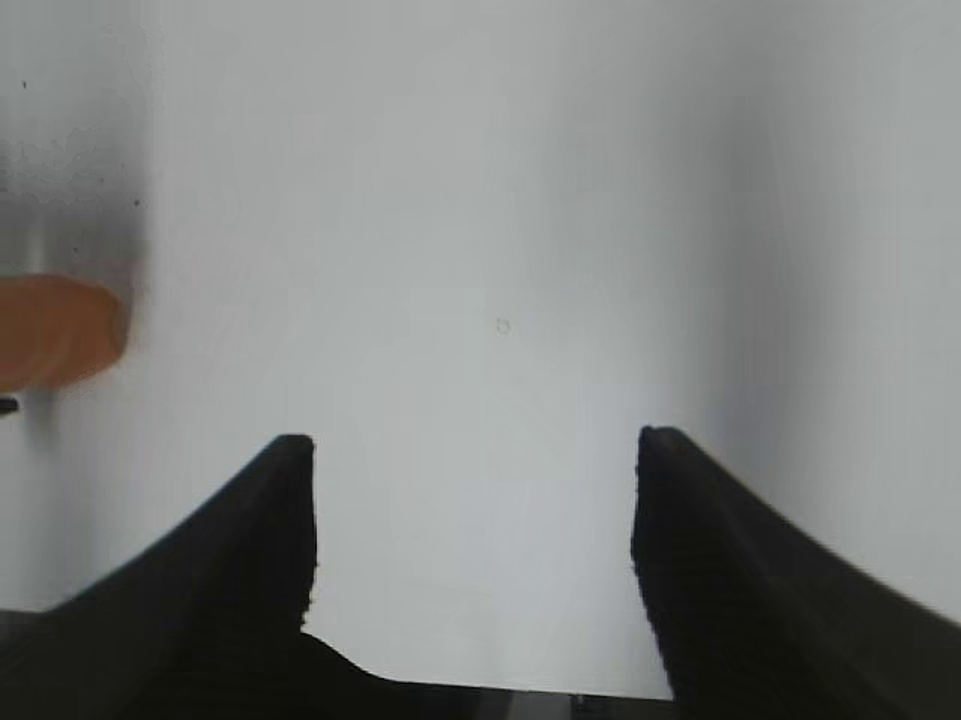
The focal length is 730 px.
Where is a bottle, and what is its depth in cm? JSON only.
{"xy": [57, 327], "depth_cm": 36.0}
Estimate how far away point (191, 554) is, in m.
0.083
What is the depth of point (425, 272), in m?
0.375
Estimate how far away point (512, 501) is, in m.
0.372
